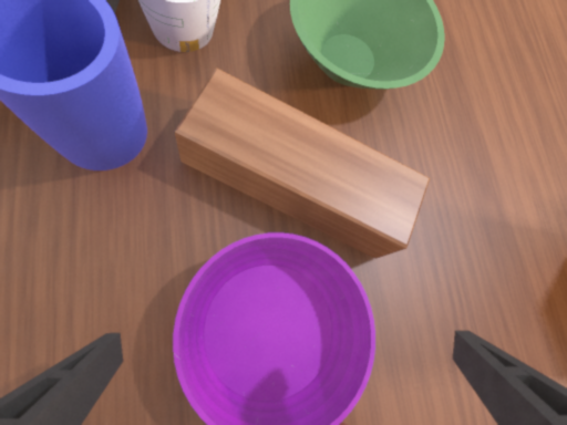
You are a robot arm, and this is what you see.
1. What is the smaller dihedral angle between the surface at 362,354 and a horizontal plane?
82°.
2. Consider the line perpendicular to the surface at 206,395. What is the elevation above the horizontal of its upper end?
18°.
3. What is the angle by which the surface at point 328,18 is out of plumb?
38°.
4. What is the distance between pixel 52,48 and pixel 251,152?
10 cm.
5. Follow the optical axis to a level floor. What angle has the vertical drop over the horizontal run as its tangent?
71°.
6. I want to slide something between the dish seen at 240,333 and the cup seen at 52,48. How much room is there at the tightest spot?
7 cm.
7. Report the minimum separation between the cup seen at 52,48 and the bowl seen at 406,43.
9 cm.
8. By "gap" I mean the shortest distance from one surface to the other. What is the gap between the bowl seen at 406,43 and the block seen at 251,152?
3 cm.
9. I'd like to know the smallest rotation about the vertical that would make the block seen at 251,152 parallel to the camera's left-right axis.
25°.
